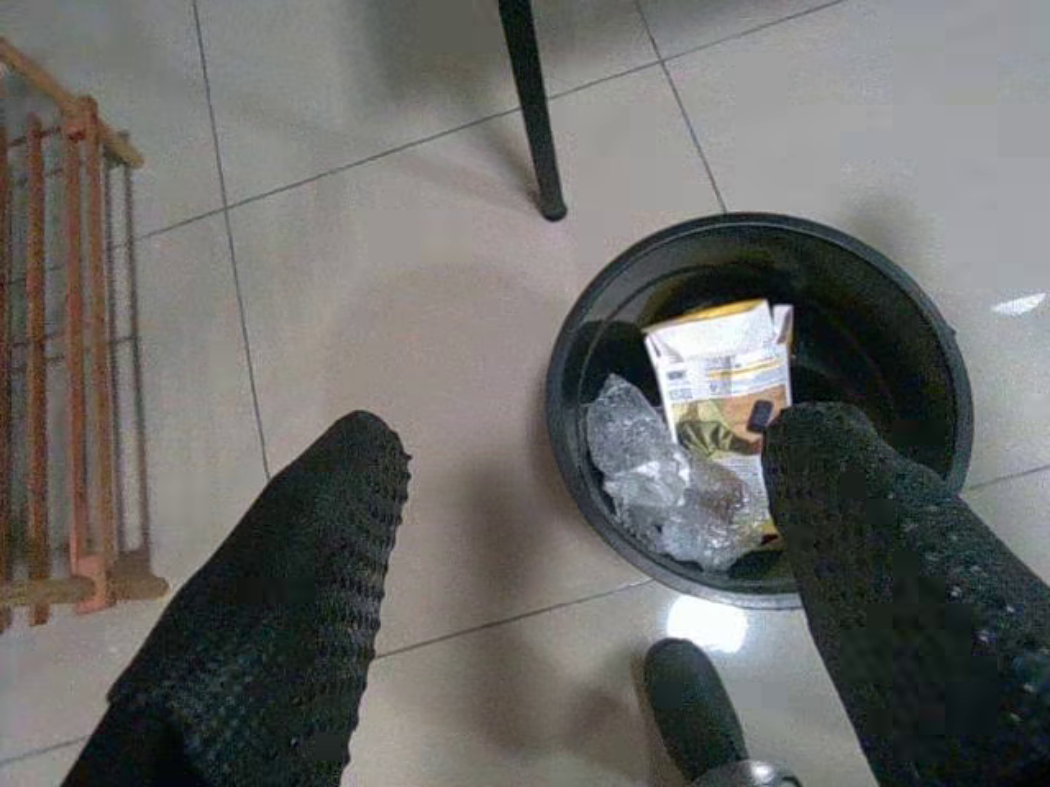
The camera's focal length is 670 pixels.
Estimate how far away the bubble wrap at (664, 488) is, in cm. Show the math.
Actual size: about 16.1 cm
Edge pixels: (586, 419), (739, 555)
Size in the image = sqrt((739 - 586)^2 + (555 - 419)^2) = 205 px
Depth = focal length * actual size / size in the image = 670 * 16.1 / 205 = 52.6 cm
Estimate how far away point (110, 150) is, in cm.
81.7
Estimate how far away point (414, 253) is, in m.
0.76
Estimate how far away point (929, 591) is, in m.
0.06
